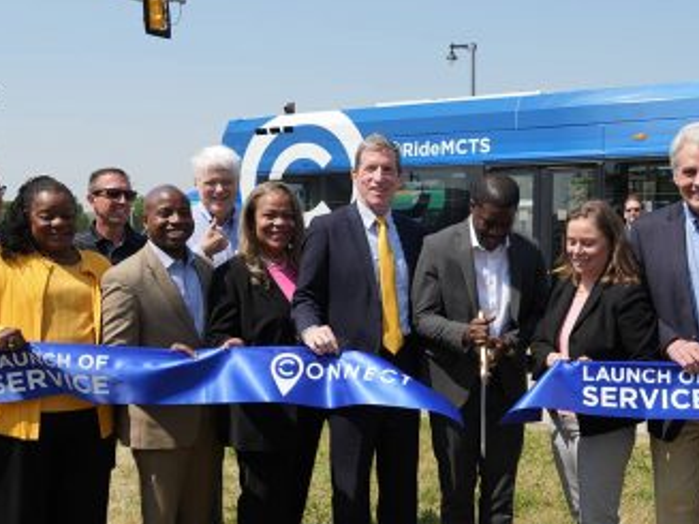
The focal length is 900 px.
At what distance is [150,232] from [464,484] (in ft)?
6.35

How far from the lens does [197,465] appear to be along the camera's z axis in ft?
14.7

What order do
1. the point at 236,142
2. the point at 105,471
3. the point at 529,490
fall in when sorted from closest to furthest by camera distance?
the point at 105,471 < the point at 529,490 < the point at 236,142

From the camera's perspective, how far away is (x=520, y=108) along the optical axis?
11.2 m

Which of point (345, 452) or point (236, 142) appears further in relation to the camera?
point (236, 142)

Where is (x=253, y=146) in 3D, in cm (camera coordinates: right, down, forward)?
(-143, -174, 1398)

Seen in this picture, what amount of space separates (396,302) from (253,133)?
397 inches

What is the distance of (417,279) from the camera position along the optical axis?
4301 millimetres

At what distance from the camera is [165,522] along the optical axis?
4.34 meters

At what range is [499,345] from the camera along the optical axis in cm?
417

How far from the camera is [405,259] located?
14.4ft

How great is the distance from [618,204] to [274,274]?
694 centimetres

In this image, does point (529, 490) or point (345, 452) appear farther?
point (529, 490)

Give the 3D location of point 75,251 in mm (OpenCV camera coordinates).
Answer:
(-1277, -45, 4411)

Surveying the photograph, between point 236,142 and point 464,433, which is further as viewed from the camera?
point 236,142

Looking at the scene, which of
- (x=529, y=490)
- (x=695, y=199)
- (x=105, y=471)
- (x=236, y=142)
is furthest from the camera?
(x=236, y=142)

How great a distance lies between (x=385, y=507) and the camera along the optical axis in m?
4.36

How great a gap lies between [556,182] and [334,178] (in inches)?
137

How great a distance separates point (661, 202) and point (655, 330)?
6.69m

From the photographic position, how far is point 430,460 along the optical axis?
7.40 m

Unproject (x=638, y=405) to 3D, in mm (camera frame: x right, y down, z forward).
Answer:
(1254, 622, 3759)

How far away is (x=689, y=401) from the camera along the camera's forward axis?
12.1 ft

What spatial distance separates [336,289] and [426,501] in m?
2.72
